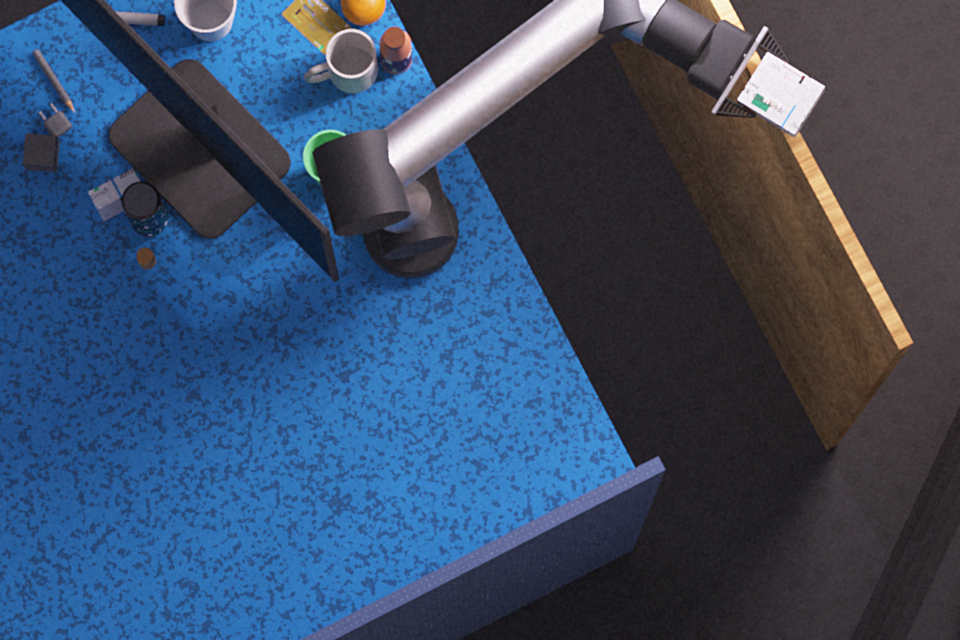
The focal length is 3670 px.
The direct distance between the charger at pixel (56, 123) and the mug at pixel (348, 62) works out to 0.41 meters.
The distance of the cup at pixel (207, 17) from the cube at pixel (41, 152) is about 0.30 meters.
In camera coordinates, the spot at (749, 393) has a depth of 5.84 meters.
